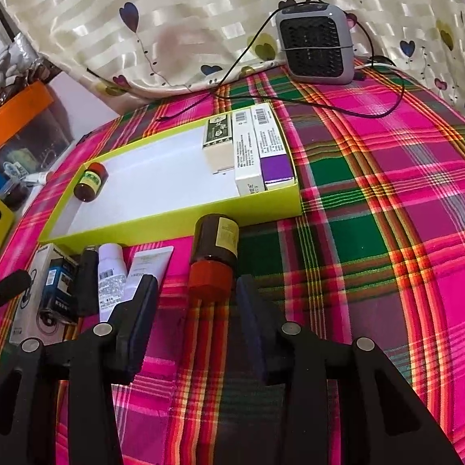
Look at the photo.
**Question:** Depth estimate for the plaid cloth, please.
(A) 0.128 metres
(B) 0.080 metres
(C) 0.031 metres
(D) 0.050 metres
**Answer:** (A)

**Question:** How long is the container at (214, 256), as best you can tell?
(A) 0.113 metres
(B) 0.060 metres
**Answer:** (B)

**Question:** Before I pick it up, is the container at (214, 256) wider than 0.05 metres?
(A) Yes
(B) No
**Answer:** (B)

